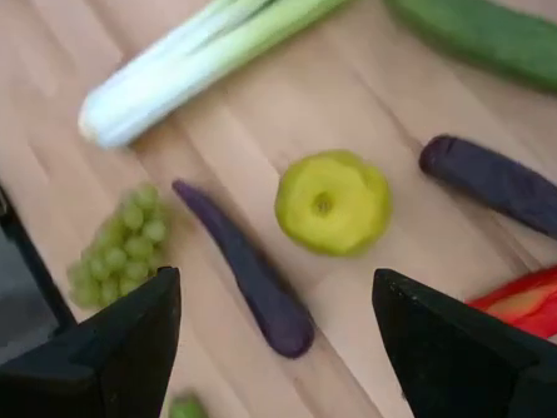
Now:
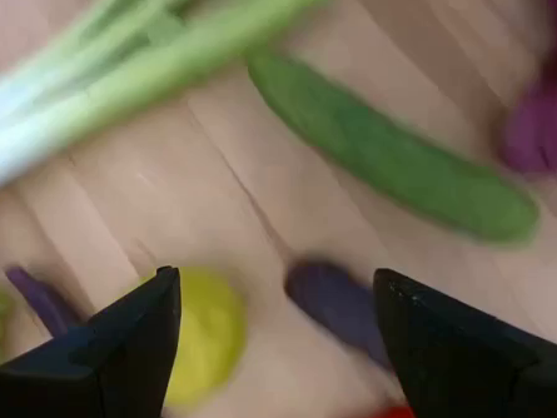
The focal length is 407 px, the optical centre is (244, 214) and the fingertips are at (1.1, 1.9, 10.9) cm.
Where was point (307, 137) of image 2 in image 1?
[433, 35]
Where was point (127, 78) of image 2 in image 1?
[281, 11]
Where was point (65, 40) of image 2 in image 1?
out of view
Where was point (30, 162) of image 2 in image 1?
[197, 90]
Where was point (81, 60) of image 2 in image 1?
[243, 4]
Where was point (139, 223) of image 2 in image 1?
[283, 138]
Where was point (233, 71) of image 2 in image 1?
[361, 2]
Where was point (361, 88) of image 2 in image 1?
out of view
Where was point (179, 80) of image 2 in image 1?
[325, 8]
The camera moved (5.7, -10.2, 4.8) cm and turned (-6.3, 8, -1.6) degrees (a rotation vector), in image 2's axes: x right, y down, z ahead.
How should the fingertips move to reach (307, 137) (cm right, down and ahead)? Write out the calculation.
Same point in image 1: (433, 35)
Lens distortion: small
Without the rotation = (433, 35) rotated by (6.3, -8, 1.6) degrees = (381, -5)
Shift in y = -5 − 137 = -142 px
Pixels from centre = -5 − 214 = -219 px
Depth = (focal length × move down − pixels from centre × move ahead) ÷ shift = (407 × (-10.2) − (-219) × 4.8) ÷ (-142) = (-4151.4 − (-1051.2)) ÷ (-142) = -3100.2 ÷ (-142) = 21.8 cm
Right of the camera = (x − centre x) × depth ÷ focal length = (307 − 244) × 21.8 ÷ 407 = 3.4 cm
Down from the camera = (y − centre y) × depth ÷ focal length = (137 − 214) × 21.8 ÷ 407 = -4.1 cm
Offset = (right, down, depth) − fingertips = (3.4, -4.1, 21.8) − (1.1, 1.9, 10.9) = (2.3, -6.0, 10.9) cm
Between the fingers? no
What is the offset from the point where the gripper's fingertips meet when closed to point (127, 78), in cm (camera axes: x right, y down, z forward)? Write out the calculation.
Same point in image 1: (281, 11)
Lens distortion: small
Without the rotation = (281, 11) rotated by (6.3, -8, 1.6) degrees = (231, -47)
Shift in y = -47 − 78 = -125 px
Pixels from centre = -47 − 214 = -261 px
Depth = (focal length × move down − pixels from centre × move ahead) ÷ shift = (407 × (-10.2) − (-261) × 4.8) ÷ (-125) = (-4151.4 − (-1252.8)) ÷ (-125) = -2898.6 ÷ (-125) = 23.2 cm
Right of the camera = (x − centre x) × depth ÷ focal length = (127 − 244) × 23.2 ÷ 407 = -6.7 cm
Down from the camera = (y − centre y) × depth ÷ focal length = (78 − 214) × 23.2 ÷ 407 = -7.8 cm
Offset = (right, down, depth) − fingertips = (-6.7, -7.8, 23.2) − (1.1, 1.9, 10.9) = (-7.8, -9.7, 12.3) cm
Between the fingers? no
